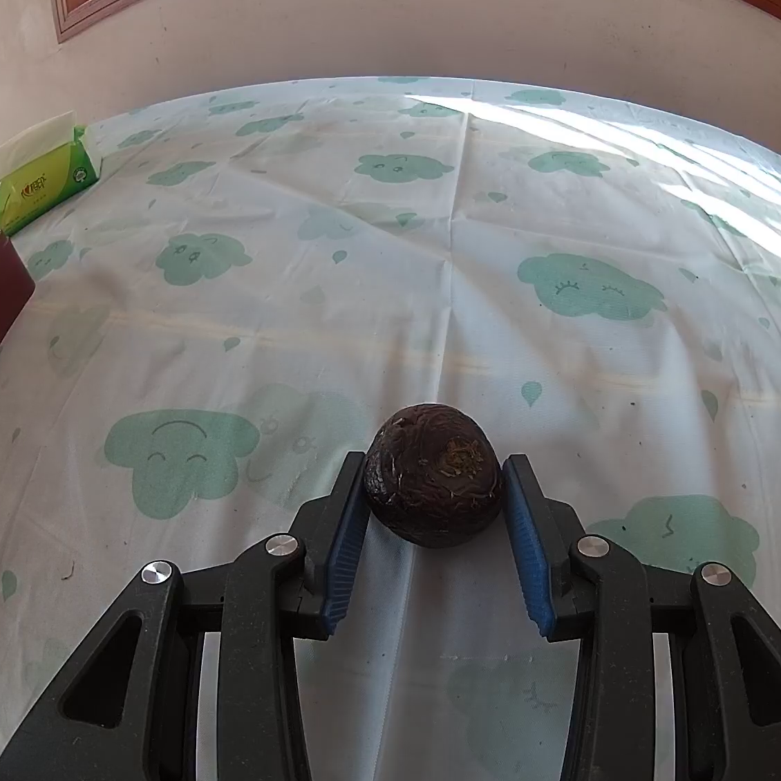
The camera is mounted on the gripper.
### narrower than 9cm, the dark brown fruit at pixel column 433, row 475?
Yes.

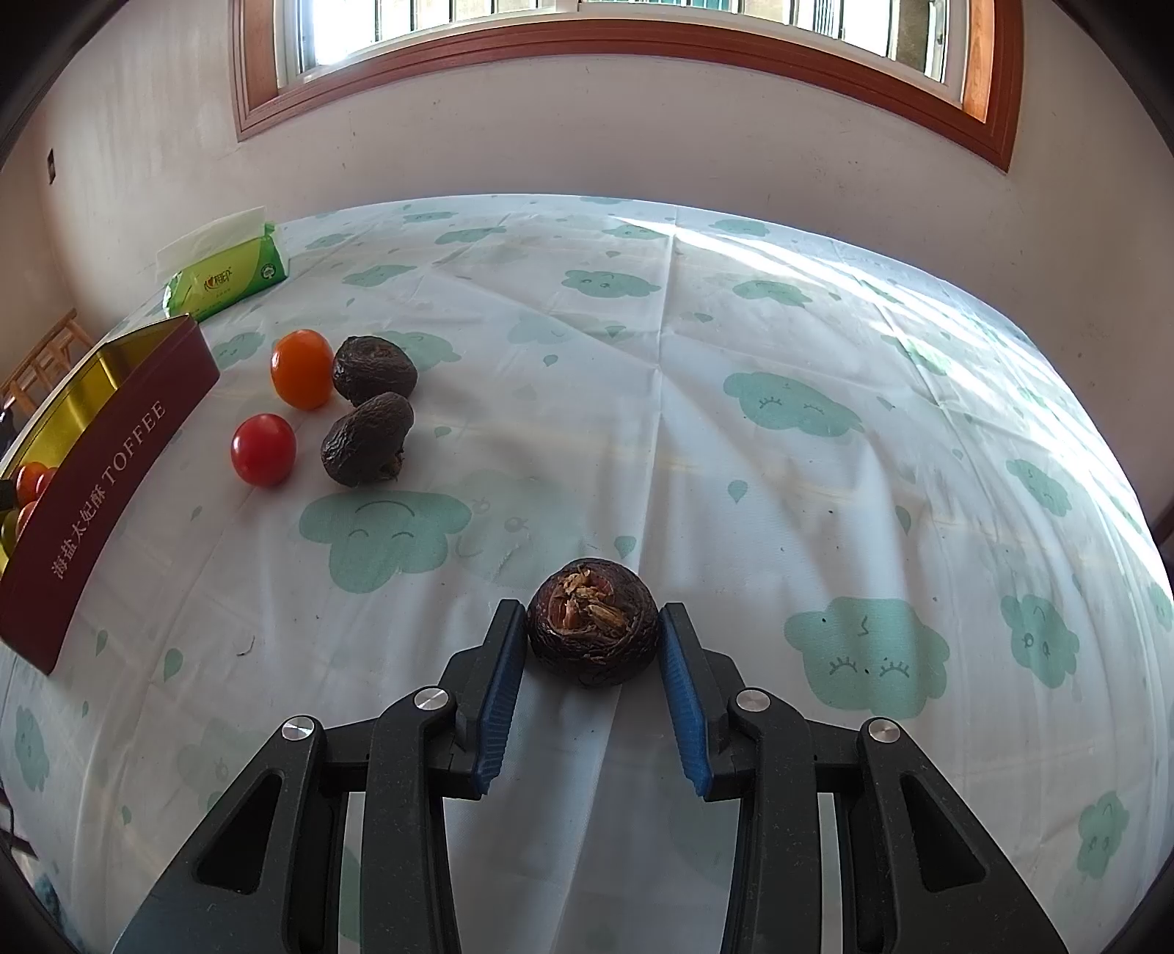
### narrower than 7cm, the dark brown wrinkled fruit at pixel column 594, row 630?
Yes.

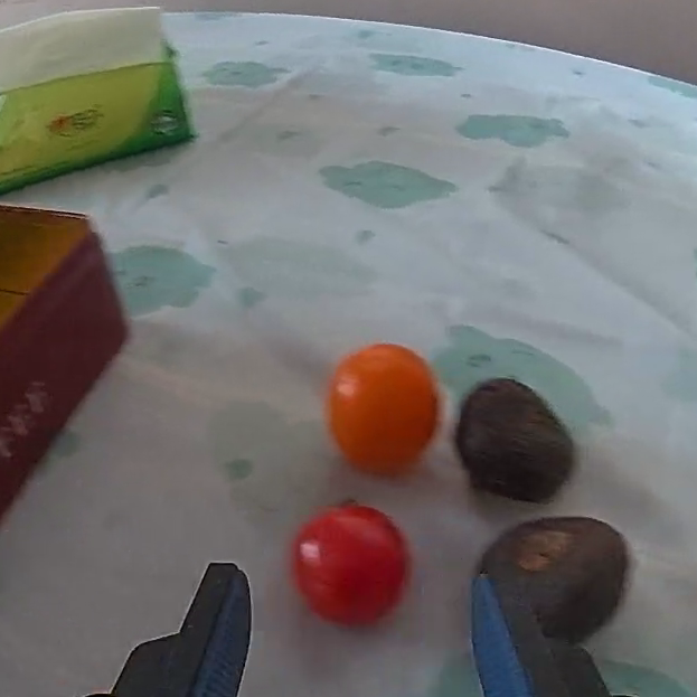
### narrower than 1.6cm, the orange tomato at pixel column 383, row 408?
No.

